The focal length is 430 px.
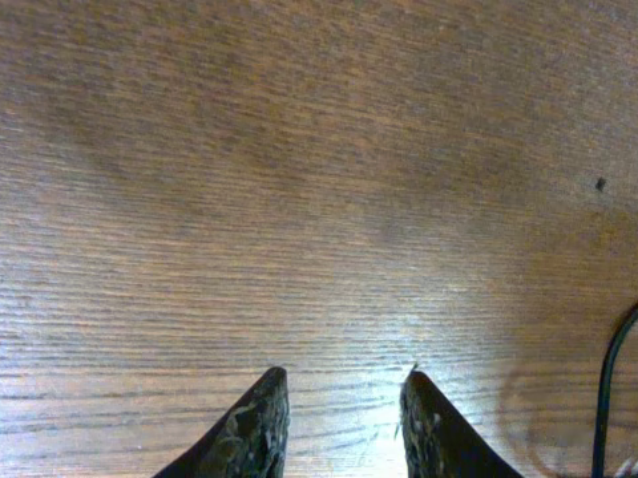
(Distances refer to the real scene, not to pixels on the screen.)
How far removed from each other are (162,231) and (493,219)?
0.10 metres

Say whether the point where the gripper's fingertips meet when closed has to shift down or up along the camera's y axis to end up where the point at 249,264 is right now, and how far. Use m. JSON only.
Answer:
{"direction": "up", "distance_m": 0.026}

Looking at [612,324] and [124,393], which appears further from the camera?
[612,324]

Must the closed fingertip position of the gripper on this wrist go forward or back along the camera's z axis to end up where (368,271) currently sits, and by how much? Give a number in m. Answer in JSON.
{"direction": "forward", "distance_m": 0.039}

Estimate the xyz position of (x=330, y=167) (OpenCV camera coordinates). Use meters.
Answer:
(0.003, -0.020, 0.122)

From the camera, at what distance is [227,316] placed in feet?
0.43

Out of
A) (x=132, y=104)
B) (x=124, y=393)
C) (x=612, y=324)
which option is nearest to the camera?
(x=132, y=104)

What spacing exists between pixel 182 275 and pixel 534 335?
0.405 feet

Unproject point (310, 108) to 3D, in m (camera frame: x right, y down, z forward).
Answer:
(-0.002, -0.035, 0.117)

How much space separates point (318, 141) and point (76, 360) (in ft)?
0.30

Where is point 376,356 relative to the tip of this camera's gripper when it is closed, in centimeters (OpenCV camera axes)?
(1.2, 0.6, 4.9)

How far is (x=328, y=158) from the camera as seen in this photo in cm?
12.1

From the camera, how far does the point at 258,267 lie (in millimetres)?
128

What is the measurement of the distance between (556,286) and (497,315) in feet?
0.08

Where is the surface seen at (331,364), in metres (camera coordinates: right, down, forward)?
(0.004, 0.041, 0.142)

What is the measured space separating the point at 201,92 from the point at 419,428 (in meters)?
0.09

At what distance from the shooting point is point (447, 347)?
0.15m

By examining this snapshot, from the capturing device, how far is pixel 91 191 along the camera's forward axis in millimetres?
115

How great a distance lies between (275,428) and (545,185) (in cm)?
11.2

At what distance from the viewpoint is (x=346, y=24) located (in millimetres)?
111

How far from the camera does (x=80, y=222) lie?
0.12m

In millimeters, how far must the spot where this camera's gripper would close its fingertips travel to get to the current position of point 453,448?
36

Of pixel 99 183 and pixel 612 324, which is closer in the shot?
pixel 99 183

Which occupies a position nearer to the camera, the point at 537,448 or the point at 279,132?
the point at 279,132

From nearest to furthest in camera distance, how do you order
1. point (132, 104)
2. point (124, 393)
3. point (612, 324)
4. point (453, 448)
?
point (453, 448) < point (132, 104) < point (124, 393) < point (612, 324)

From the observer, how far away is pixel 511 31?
0.12m

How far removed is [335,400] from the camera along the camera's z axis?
0.15 m
